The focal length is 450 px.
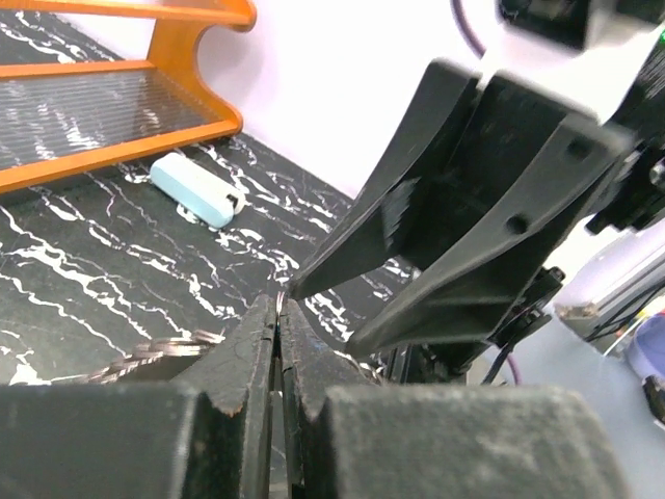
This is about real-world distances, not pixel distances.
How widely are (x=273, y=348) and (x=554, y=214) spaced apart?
0.383 ft

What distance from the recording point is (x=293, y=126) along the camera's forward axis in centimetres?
71.6

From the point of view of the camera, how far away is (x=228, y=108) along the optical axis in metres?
0.631

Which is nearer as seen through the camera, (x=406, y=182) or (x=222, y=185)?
(x=406, y=182)

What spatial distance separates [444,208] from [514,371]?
0.414 metres

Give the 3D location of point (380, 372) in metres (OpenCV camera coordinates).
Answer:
(0.046, 0.121, 0.446)

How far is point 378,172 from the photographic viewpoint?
20.5cm

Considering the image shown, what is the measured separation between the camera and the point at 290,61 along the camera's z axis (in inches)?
26.29

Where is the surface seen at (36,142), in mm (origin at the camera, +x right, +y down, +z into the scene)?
(-308, -111, 436)

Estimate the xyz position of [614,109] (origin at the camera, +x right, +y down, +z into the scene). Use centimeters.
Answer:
(13.0, -6.5, 22.3)

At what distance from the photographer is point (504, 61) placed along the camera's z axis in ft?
0.686

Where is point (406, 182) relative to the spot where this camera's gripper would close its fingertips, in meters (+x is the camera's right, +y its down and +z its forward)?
(0.051, -0.049, 0.056)

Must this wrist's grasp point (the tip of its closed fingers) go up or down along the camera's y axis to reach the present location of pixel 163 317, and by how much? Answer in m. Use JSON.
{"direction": "down", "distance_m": 0.038}

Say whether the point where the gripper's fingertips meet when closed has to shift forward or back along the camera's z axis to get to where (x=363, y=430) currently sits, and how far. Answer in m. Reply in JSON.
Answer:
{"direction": "back", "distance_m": 0.116}

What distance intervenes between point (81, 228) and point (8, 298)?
100mm

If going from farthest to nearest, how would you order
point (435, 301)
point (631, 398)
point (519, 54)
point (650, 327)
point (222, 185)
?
point (650, 327), point (631, 398), point (222, 185), point (519, 54), point (435, 301)

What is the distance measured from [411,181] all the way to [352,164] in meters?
0.525

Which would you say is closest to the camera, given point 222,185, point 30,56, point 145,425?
point 145,425

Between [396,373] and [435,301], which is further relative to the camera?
[396,373]

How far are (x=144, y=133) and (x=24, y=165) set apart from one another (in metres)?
0.178

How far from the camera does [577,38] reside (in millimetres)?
190

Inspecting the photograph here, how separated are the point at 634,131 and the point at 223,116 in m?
0.525

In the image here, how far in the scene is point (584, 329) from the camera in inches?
28.68

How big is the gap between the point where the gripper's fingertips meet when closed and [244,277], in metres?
0.311

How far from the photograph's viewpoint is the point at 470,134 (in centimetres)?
20.9

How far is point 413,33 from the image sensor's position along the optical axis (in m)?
0.612

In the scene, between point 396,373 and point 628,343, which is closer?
point 396,373
